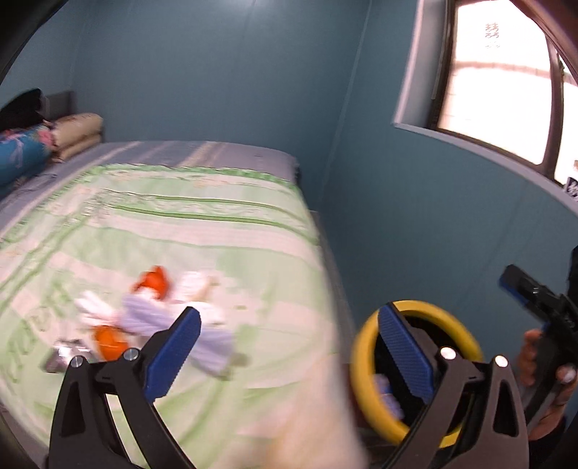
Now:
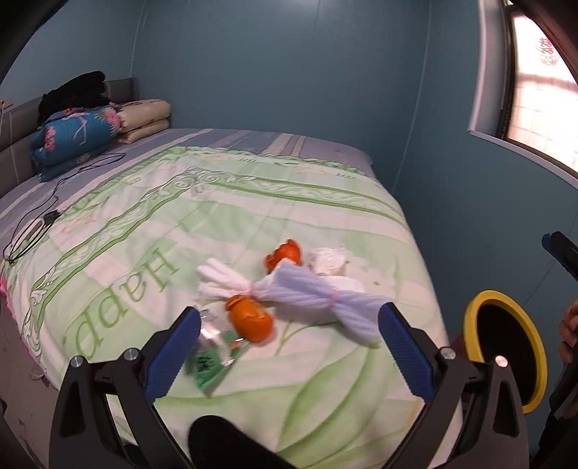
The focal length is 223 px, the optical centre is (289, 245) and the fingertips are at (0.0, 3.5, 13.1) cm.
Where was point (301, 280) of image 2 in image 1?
[142, 312]
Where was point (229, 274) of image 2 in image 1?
[100, 305]
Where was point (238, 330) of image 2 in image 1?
[105, 358]
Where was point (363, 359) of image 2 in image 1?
[212, 391]
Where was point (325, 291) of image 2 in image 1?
[163, 322]
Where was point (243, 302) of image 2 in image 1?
[104, 333]
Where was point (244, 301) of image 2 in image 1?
[105, 331]
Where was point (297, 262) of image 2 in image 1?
[158, 290]
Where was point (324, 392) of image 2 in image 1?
[171, 421]
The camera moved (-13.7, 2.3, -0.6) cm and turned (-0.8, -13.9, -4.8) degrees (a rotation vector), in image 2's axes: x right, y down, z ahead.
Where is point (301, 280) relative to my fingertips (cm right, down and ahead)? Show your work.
Match in image 1: (142, 312)
Lens distortion: too large to triangulate
Estimated depth ≈ 25.7 cm
Right of the camera = (x - centre x) · depth / focal length = (301 - 289) · 25.7 / 223 = 1.4 cm
Down from the camera = (y - centre y) · depth / focal length = (280 - 245) · 25.7 / 223 = 4.0 cm
From the fingertips = (right, down, depth) - fingertips = (1.4, 4.0, 25.7) - (0.0, 3.5, 13.1) = (1.4, 0.5, 12.6) cm
If I closed now, would that point be between the fingertips? no
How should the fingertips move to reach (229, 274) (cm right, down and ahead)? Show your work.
Match in image 1: (100, 305)
Lens distortion: too large to triangulate
Estimated depth ≈ 29.0 cm
Right of the camera ≈ -8.0 cm
Down from the camera ≈ 3.9 cm
From the fingertips = (right, down, depth) - fingertips = (-8.0, 3.9, 29.0) - (0.0, 3.5, 13.1) = (-8.0, 0.4, 15.9) cm
If I closed now, would that point be between the fingertips? no
